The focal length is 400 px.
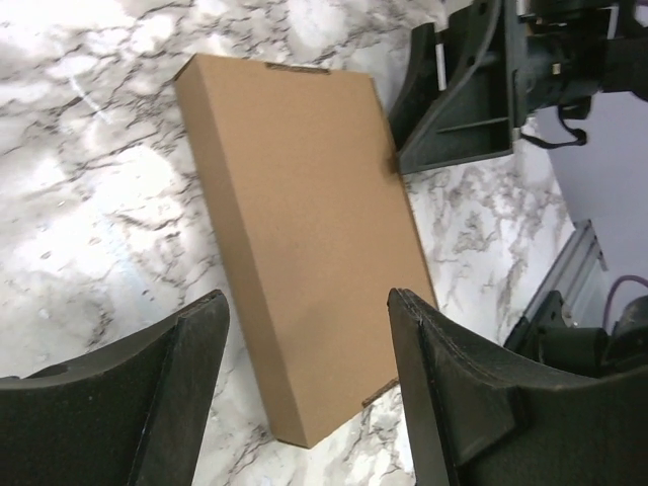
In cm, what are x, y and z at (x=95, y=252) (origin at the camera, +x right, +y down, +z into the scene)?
(-10.3, 0.2, 17.5)

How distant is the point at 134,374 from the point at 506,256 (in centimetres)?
42.9

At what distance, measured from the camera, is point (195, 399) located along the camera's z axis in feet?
0.36

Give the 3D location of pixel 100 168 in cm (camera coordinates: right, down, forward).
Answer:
(-10.5, -3.7, 18.2)

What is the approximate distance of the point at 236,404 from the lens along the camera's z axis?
20.5 centimetres

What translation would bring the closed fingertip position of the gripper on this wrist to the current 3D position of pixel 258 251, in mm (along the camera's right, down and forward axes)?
(-26, -17, 44)

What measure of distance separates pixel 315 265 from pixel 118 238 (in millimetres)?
96

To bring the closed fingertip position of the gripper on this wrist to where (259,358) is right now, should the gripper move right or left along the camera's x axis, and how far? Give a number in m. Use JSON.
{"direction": "left", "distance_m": 0.028}

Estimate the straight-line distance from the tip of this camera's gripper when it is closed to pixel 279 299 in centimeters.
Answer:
5.1

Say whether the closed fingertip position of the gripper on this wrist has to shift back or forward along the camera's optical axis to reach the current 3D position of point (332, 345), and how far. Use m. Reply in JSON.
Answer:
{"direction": "forward", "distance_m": 0.064}

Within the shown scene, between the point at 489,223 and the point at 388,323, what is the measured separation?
0.24 meters

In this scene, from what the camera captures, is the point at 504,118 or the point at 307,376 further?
the point at 504,118

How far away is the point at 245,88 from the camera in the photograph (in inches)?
8.04

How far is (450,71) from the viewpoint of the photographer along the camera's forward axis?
0.30m

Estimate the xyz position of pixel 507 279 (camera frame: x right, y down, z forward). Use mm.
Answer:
(195, 34, 428)

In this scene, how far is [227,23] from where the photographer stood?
0.24 metres

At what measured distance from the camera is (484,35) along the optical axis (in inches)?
9.65

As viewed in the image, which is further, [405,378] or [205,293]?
[205,293]

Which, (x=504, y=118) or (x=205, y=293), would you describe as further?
(x=504, y=118)

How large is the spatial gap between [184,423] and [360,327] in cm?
13.7

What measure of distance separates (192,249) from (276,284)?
0.05 meters

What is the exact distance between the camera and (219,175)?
0.648 ft

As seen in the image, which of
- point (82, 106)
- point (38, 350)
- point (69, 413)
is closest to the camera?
point (69, 413)

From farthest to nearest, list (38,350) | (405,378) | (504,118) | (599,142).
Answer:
1. (599,142)
2. (504,118)
3. (38,350)
4. (405,378)

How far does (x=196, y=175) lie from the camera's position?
0.21 m

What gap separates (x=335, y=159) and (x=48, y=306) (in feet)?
0.53

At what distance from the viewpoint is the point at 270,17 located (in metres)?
0.27
